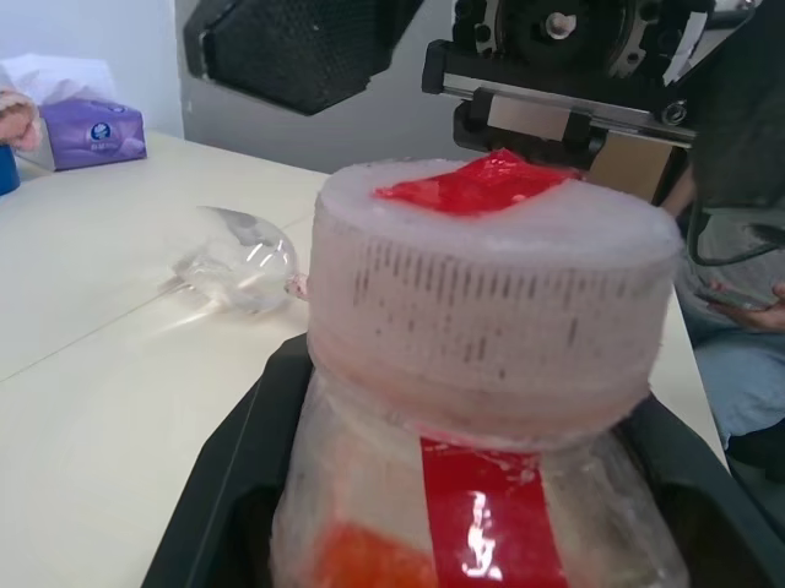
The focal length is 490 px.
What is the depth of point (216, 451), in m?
0.06
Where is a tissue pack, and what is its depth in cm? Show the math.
Location: (88, 134)
Opposite edges: (76, 100), (85, 165)
Span in pixels = √((85 − 76)² + (165 − 100)²) = 66 px
Real span ≈ 7.6 cm
Depth = focal length × real span ÷ span in pixels = 490 × 7.6 ÷ 66 = 56.4 cm
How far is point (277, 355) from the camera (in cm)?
7.8
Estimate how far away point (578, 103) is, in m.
0.12
